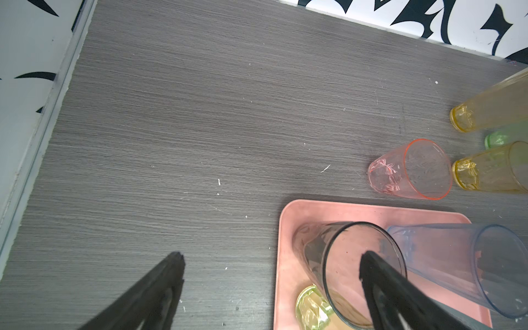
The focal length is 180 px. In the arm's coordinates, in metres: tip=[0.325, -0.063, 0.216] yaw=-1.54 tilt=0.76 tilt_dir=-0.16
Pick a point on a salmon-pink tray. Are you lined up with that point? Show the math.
Salmon-pink tray: pixel (303, 211)
Going straight down, the gripper lands at: (246, 230)
Error right in the image ≈ 0.093 m
Error up in the image ≈ 0.027 m
Image right, in the arm's axes = (cos(yaw), sin(yaw)) = (cos(-1.54), sin(-1.54)) = (0.031, -1.000)
Image up, in the arm's axes = (-sin(yaw), cos(yaw)) = (1.000, 0.031)
Move = error right · image right + error up · image up = 0.093 · (0.031, -1.000) + 0.027 · (1.000, 0.031) = (0.030, -0.092) m
Target = tip + move = (0.325, -0.063) + (0.030, -0.092) = (0.355, -0.155) m
Distance to move = √(0.030² + (-0.092)²) = 0.097 m
Lined up (within 0.02 m)? 0.097 ≥ 0.02, so no
